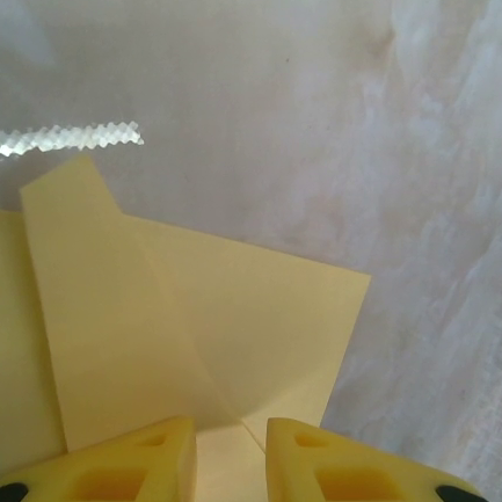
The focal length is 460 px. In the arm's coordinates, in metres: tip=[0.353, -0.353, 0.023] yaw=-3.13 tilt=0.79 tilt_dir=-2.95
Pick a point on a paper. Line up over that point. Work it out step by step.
Paper: at (257, 326)
Where the gripper would land: (210, 424)
Error right in the picture ≈ 0.013 m
Error up in the picture ≈ 0.019 m
Picture right, in the arm's axes = (cos(yaw), sin(yaw)) = (cos(-3.13), sin(-3.13)) = (-1.000, -0.012)
Picture up, in the arm's axes = (-sin(yaw), cos(yaw)) = (0.012, -1.000)
Move = error right × picture right + error up × picture up = 0.013 × (-1.000, -0.012) + 0.019 × (0.012, -1.000) = (-0.013, -0.019) m
Target = tip + move = (0.353, -0.353) + (-0.013, -0.019) = (0.340, -0.372) m
Distance to move = √((-0.013)² + (-0.019)²) = 0.023 m
Lined up to begin with (within 0.02 m)? 0.023 ≥ 0.02, so no
